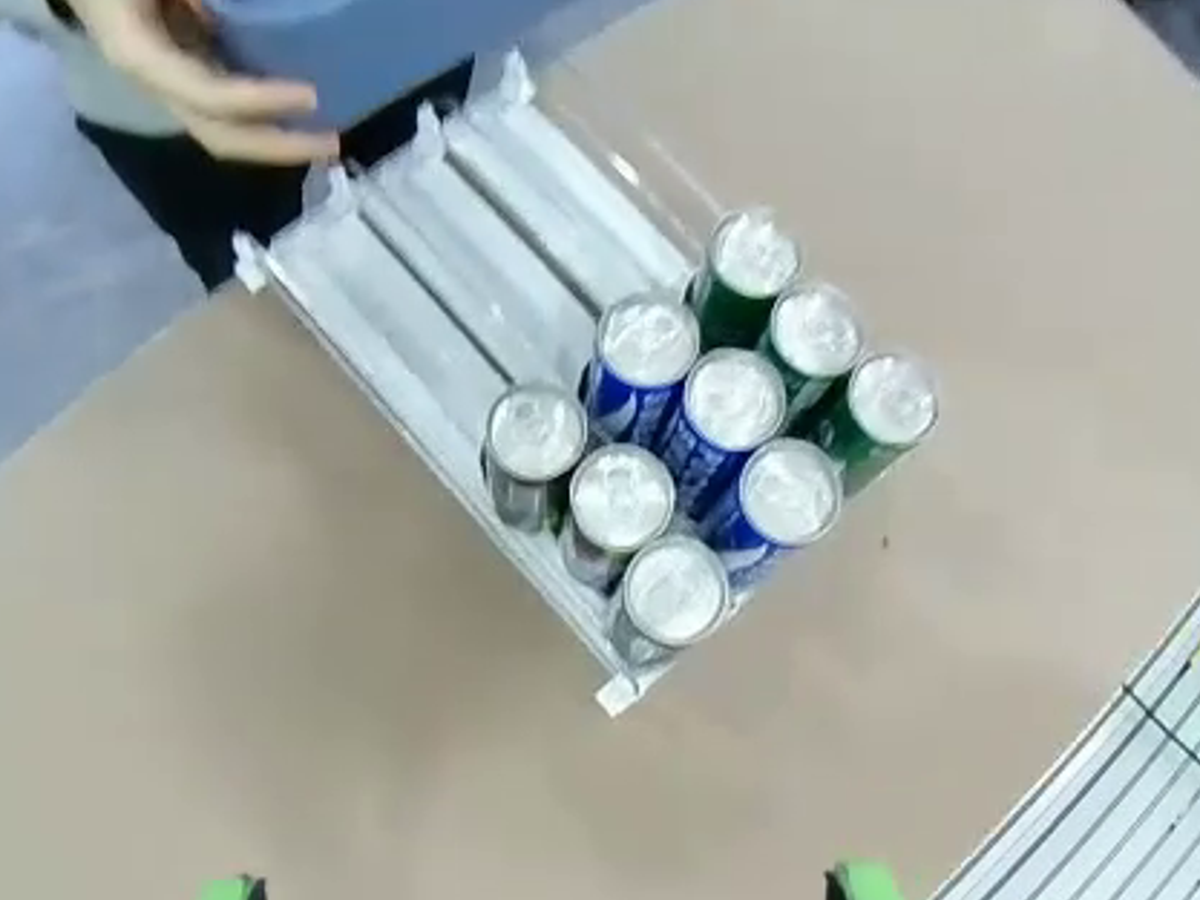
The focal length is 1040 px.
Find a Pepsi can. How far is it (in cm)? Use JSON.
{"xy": [646, 329], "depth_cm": 50.8}
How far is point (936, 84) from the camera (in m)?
0.71
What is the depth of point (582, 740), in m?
0.61
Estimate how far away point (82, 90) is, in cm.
67.0
